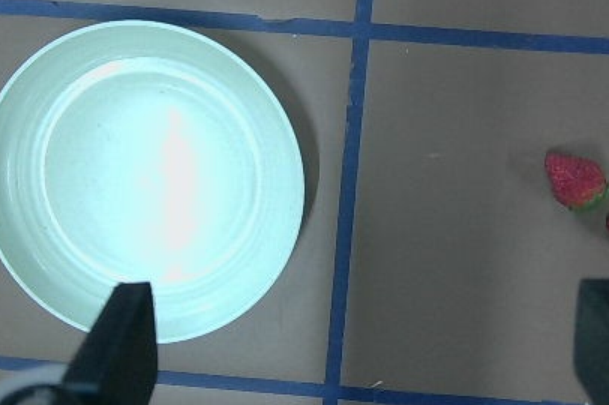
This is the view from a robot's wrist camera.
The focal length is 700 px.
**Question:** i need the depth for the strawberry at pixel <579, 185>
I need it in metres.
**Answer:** 0.404 m

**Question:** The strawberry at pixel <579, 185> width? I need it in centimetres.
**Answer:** 3.1 cm

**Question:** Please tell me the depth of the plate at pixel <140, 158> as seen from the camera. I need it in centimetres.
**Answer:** 43.4 cm

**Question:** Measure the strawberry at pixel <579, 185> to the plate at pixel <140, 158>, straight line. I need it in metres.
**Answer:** 0.262 m

